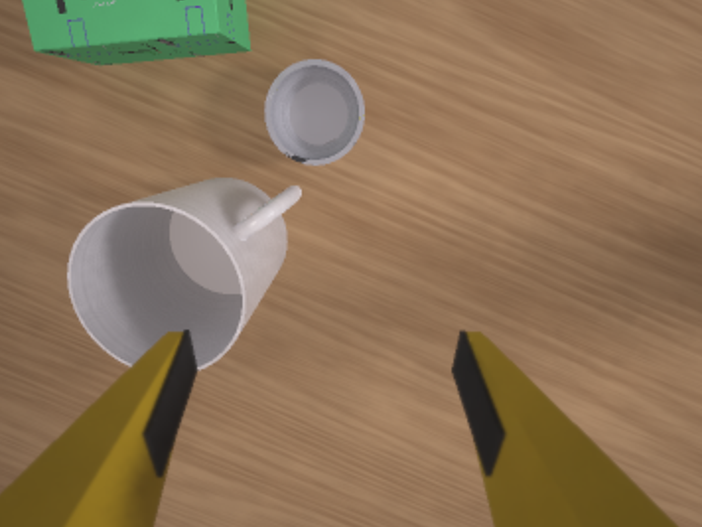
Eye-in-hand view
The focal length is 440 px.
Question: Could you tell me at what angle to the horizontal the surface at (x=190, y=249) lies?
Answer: 0 deg

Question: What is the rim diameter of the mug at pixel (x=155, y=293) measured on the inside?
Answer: 9 centimeters

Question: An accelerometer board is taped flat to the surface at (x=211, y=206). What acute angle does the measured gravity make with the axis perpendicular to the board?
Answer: 89 deg

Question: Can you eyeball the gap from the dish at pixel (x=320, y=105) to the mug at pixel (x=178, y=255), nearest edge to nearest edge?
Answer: 2 centimeters

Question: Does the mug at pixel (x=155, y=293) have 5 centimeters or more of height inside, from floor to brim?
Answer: yes

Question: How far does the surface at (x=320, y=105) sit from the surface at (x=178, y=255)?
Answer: 16 centimeters

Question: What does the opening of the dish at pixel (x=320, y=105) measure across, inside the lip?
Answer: 6 centimeters

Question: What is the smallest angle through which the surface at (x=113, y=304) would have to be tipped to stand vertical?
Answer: 1 deg

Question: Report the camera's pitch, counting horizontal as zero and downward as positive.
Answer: 72 deg

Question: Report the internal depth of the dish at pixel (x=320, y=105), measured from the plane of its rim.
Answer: 2 centimeters

